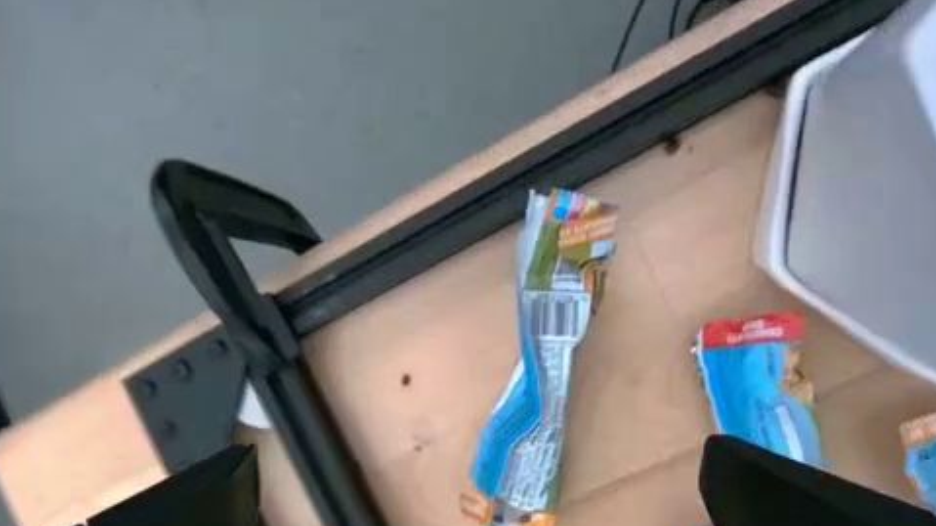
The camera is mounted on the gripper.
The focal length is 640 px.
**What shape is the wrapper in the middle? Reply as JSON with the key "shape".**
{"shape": "long and narrow"}

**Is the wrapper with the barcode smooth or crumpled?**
Crumpled

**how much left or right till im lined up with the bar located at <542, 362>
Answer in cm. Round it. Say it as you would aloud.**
right by three centimetres

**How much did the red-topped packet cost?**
The photo doesn't show a price, so I can't tell.

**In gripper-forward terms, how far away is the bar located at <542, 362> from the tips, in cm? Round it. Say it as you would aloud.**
twelve centimetres

